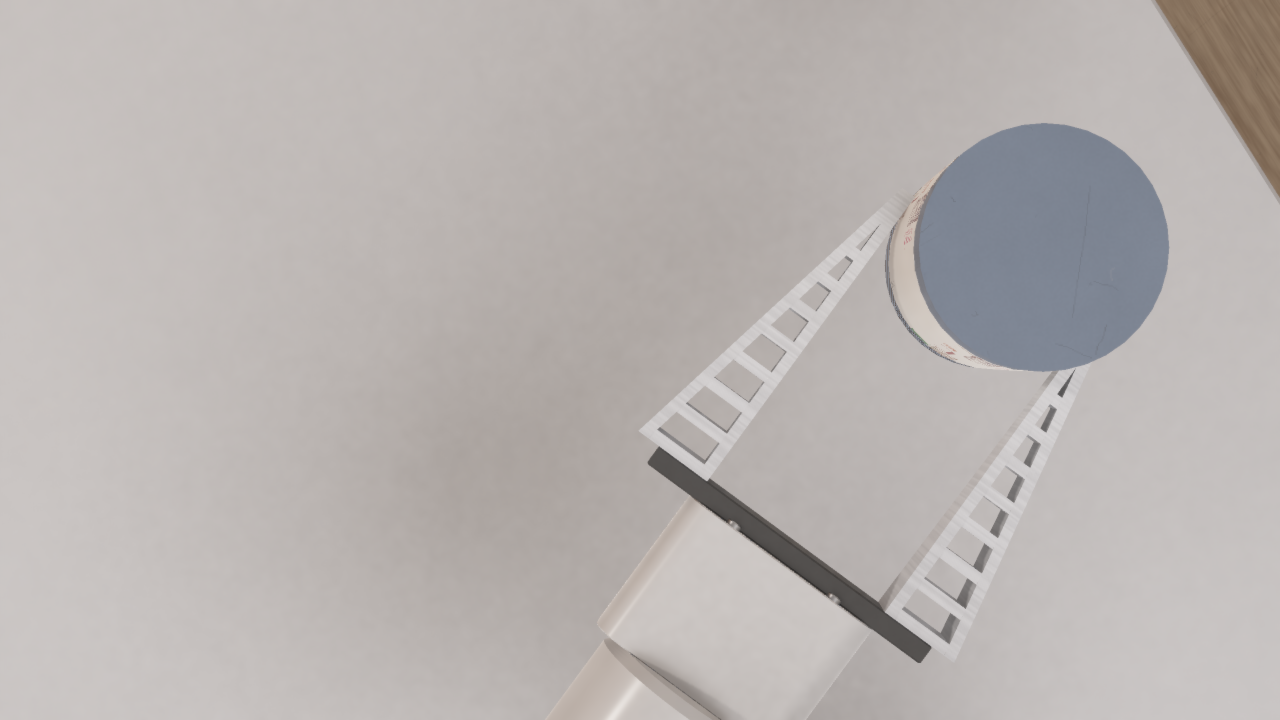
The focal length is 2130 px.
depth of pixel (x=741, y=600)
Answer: 23.1 in
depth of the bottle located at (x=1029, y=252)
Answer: 20.4 in
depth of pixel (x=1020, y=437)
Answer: 23.2 in
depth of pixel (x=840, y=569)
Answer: 32.0 in
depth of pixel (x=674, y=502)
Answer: 32.2 in
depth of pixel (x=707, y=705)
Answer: 23.1 in
